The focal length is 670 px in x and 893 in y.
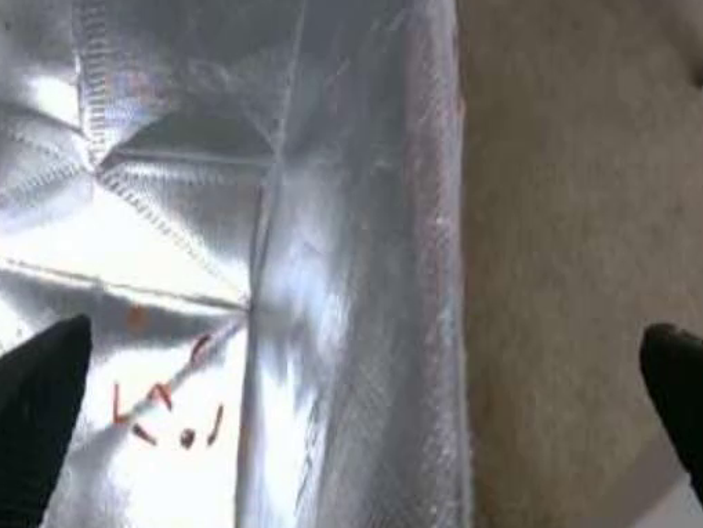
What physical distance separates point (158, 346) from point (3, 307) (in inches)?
3.57

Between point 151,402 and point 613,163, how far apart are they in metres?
0.438

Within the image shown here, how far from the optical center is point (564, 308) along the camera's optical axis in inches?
19.38

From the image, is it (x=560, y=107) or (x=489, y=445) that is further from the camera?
(x=560, y=107)

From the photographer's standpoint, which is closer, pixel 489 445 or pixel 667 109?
pixel 489 445

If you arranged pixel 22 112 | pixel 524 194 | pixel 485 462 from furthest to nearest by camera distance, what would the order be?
pixel 524 194, pixel 485 462, pixel 22 112

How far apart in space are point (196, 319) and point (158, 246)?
0.040 meters

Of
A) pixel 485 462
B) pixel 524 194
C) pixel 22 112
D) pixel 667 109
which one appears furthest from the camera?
pixel 667 109

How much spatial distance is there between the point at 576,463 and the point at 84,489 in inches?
11.58

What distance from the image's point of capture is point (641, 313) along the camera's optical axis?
0.517 meters

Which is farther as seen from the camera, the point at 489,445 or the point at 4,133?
the point at 489,445

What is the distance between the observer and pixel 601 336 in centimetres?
49.0

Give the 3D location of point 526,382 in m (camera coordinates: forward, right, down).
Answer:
(0.447, 0.115, 0.059)

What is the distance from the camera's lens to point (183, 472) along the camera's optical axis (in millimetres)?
353

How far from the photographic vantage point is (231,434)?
0.371 metres

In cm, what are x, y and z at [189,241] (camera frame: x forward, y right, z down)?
(39.6, -9.8, -1.0)

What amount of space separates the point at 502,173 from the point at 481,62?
0.374ft

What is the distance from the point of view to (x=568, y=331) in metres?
0.482

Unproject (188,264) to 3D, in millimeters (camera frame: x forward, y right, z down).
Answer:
(403, -100, 1)

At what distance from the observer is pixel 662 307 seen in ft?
1.733

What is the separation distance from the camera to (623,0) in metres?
0.767

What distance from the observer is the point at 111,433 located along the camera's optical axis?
1.150ft

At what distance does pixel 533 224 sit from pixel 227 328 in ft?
0.852
